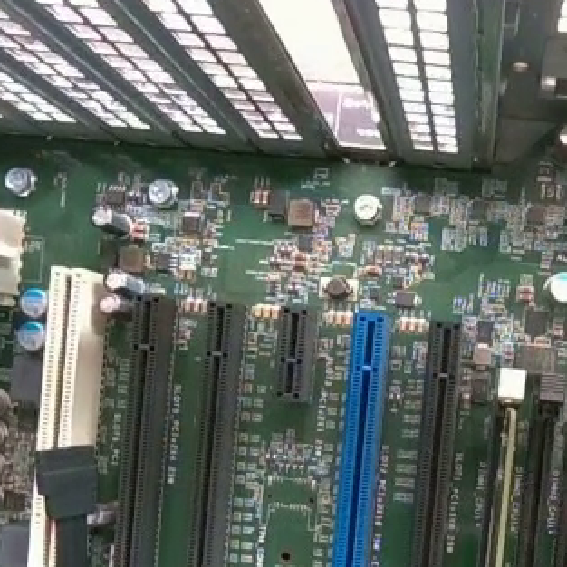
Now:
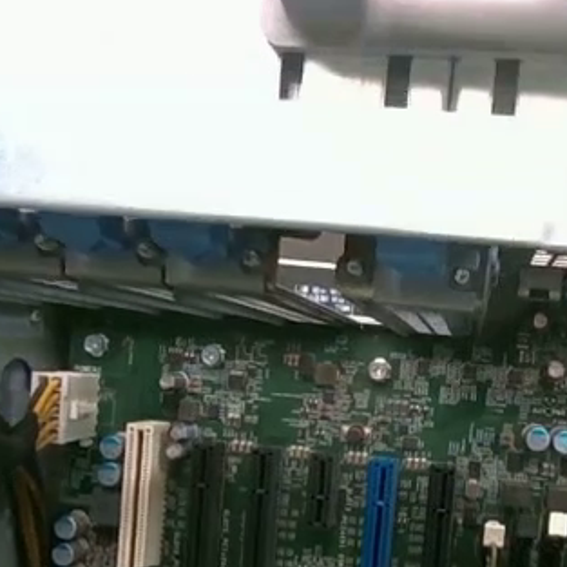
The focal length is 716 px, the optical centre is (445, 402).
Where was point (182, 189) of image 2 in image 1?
out of view
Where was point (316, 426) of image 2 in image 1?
[288, 279]
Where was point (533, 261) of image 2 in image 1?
[561, 27]
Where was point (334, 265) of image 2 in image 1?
out of view
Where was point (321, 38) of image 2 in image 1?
out of view
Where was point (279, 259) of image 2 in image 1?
out of view
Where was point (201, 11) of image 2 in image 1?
out of view
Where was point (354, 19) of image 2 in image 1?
out of view
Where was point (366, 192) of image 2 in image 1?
out of view
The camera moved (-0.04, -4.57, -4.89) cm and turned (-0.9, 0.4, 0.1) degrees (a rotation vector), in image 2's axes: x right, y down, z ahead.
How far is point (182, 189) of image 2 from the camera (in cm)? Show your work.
Same point in image 1: out of view, so can't triangulate
Depth ≈ 9.6 cm
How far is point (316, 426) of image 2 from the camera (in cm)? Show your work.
Same point in image 1: (288, 279)
Lens distortion: small
With the camera's turn undone = (288, 279) rotated by (0.9, -0.4, -0.1) degrees = (282, 267)
Shift in y = 267 − 426 = -159 px
Pixels from centre = 267 − 402 = -135 px
Depth = (focal length × move down − pixels from centre × move ahead) / shift = (716 × (-4.57) − (-135) × (-4.89)) / (-159) = (-3272.12 − 660.15) / (-159) = -3932.27 / (-159) = 24.7 cm
